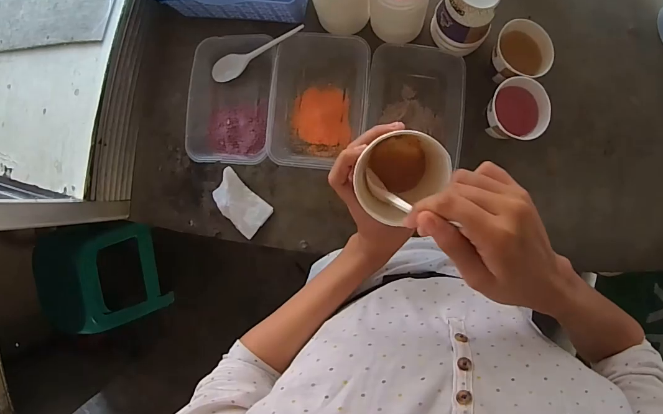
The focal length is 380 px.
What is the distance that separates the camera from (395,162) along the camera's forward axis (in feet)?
1.190

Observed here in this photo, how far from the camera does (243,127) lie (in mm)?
501

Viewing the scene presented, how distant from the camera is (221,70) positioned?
19.39 inches

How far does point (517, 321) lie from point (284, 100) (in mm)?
388

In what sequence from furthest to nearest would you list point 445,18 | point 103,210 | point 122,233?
point 122,233 → point 103,210 → point 445,18

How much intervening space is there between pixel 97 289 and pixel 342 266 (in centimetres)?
98.5

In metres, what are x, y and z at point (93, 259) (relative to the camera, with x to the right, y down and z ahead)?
(-0.720, 0.178, 0.988)

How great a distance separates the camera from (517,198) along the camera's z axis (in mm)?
213

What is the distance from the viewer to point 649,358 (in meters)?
0.238

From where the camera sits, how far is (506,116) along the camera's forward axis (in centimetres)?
42.4

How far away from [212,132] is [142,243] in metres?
0.937

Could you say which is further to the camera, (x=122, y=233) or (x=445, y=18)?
(x=122, y=233)

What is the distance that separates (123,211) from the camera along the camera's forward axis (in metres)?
0.512

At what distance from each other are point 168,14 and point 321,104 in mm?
289

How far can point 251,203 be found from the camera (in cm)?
50.3

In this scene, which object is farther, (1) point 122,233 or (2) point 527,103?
(1) point 122,233

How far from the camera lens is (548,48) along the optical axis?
1.233 feet

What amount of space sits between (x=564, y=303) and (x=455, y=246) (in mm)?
109

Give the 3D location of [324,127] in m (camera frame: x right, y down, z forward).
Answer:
(-0.009, -0.104, 0.493)

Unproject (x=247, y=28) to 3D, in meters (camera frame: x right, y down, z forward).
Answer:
(-0.128, -0.257, 0.508)

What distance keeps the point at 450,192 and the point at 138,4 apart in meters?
0.490

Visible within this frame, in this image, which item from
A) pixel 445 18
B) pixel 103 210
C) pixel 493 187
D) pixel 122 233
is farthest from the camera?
pixel 122 233
